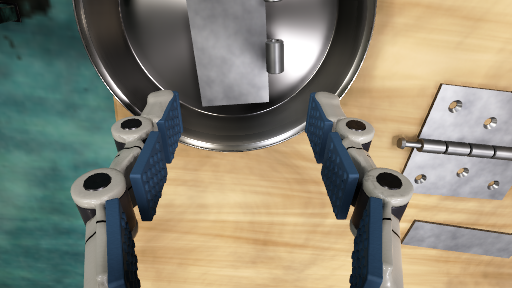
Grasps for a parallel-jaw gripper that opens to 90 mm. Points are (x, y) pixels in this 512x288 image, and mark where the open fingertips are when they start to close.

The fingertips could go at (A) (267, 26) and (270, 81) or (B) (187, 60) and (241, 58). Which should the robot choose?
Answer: A

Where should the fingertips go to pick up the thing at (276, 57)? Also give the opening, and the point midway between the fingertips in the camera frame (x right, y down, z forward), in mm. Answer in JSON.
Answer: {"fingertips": [[246, 55], [299, 53]], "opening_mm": 32, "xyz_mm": [11, -55, 188]}

